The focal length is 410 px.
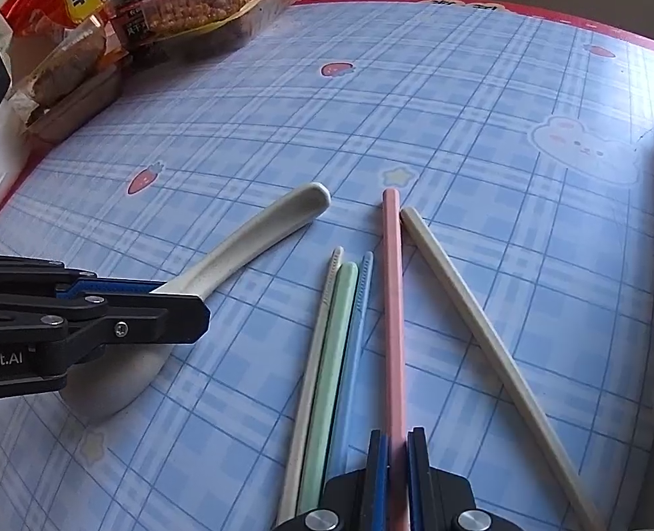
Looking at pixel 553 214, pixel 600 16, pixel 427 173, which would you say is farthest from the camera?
pixel 600 16

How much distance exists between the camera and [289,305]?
16.6cm

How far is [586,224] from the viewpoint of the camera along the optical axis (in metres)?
0.157

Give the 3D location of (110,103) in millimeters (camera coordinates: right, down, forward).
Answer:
(-252, -193, 399)

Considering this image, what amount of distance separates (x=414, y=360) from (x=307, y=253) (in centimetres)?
6.9

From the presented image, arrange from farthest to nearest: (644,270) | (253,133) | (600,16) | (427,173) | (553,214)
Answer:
(600,16), (253,133), (427,173), (553,214), (644,270)

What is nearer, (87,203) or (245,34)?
(87,203)

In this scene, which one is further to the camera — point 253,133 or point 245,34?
point 245,34

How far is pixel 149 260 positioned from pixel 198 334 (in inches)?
2.99

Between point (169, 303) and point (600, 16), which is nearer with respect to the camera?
point (169, 303)

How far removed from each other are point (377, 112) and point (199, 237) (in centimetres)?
12.8

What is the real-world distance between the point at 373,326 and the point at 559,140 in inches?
5.98

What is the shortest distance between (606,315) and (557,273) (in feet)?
0.088

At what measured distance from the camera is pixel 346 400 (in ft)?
0.436

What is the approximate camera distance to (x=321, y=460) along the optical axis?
121 mm

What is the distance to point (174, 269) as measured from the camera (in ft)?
0.650

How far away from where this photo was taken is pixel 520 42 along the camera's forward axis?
0.928 ft

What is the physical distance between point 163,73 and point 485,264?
1.383 ft

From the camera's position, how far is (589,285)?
139 millimetres

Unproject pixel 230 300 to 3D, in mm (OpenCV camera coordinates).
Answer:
(-43, 14, 176)

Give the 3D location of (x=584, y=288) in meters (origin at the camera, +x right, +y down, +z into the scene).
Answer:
(0.101, 0.006, 0.139)

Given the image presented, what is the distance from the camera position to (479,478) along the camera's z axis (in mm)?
108

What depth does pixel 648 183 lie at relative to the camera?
165 millimetres
